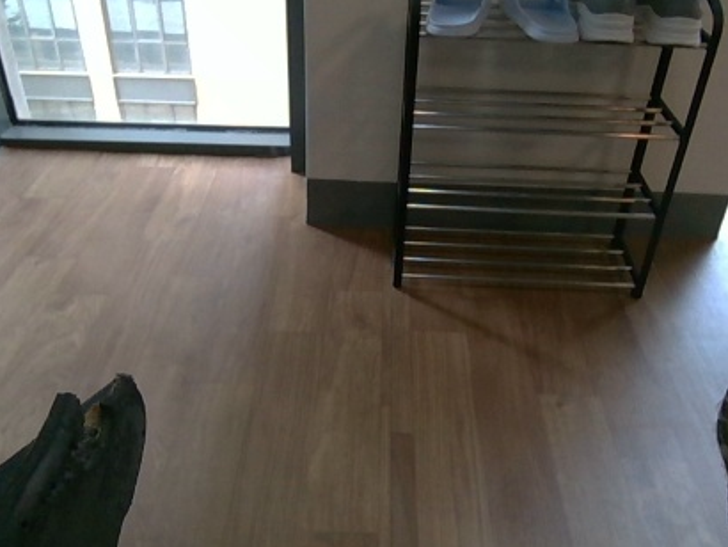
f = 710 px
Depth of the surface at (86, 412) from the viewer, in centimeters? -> 8.6
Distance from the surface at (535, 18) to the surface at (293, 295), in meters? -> 0.618
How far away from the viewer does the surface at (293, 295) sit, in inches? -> 49.6
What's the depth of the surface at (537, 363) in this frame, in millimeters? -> 1113
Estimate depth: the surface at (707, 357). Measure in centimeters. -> 112.3
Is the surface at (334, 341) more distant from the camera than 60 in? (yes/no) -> No
